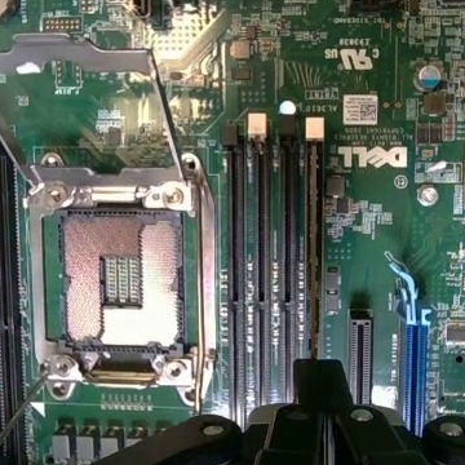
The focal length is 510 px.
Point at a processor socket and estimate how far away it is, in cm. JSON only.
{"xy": [119, 277], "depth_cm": 20.7}
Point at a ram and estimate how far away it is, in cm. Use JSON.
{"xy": [313, 257], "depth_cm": 19.7}
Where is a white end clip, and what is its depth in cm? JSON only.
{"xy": [315, 128], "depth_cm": 17.9}
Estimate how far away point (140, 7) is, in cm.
18.7
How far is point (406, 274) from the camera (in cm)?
18.3
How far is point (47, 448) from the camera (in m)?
0.215
